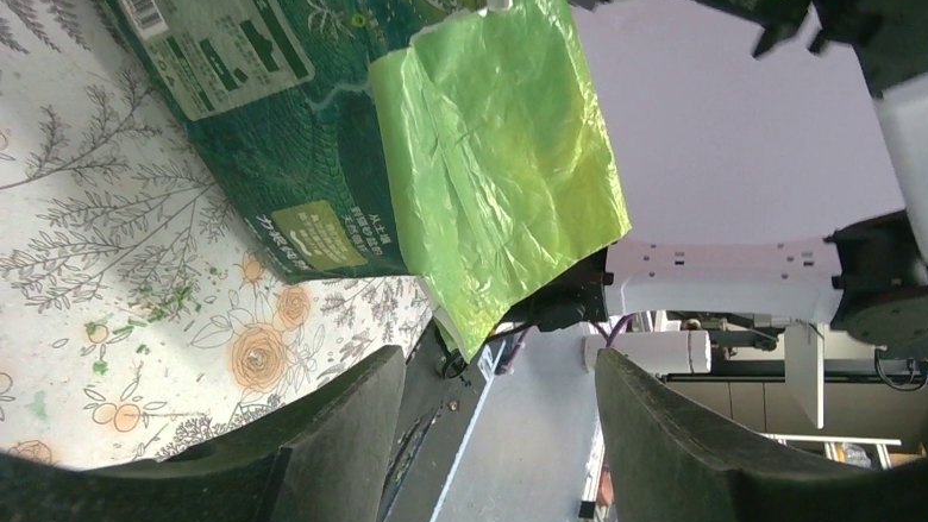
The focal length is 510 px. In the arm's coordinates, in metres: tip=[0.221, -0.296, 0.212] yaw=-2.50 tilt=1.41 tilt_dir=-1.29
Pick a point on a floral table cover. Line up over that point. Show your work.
Floral table cover: at (162, 343)
Spot straight below the gripper: (100, 381)
Offset right in the picture ≈ 0.023 m
Offset up in the picture ≈ 0.021 m
Picture right, in the arm's axes = (cos(yaw), sin(yaw)) = (cos(-2.50), sin(-2.50)) = (-0.801, -0.598)
Picture up, in the arm's axes = (-sin(yaw), cos(yaw)) = (0.598, -0.801)
Move = offset right × picture right + offset up × picture up = 0.023 × (-0.801, -0.598) + 0.021 × (0.598, -0.801) = (-0.006, -0.031) m
Target = tip + move = (0.221, -0.296) + (-0.006, -0.031) = (0.215, -0.327) m
Length of the move = √((-0.006)² + (-0.031)²) = 0.032 m
Already lined up (within 0.02 m)? 0.032 ≥ 0.02, so no
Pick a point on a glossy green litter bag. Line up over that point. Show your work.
Glossy green litter bag: at (509, 208)
Spot straight below the gripper: (100, 381)
Offset right in the picture ≈ 0.054 m
Offset up in the picture ≈ 0.074 m
Picture right, in the arm's axes = (cos(yaw), sin(yaw)) = (cos(-2.50), sin(-2.50)) = (-0.801, -0.598)
Picture up, in the arm's axes = (-sin(yaw), cos(yaw)) = (0.598, -0.801)
Move = offset right × picture right + offset up × picture up = 0.054 × (-0.801, -0.598) + 0.074 × (0.598, -0.801) = (0.001, -0.092) m
Target = tip + move = (0.221, -0.296) + (0.001, -0.092) = (0.222, -0.388) m
Length of the move = √(0.001² + (-0.092)²) = 0.092 m
Already lined up (within 0.02 m)? 0.092 ≥ 0.02, so no
